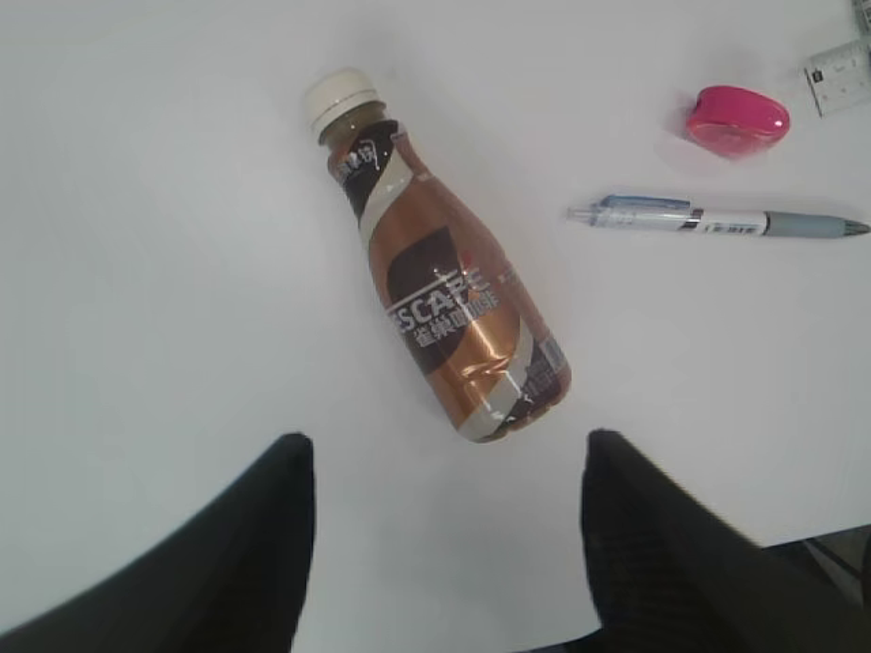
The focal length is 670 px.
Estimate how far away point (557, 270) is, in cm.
32.5
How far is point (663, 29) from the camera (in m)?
0.33
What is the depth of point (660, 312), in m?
0.33
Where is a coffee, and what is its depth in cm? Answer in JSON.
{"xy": [442, 313], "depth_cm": 26.6}
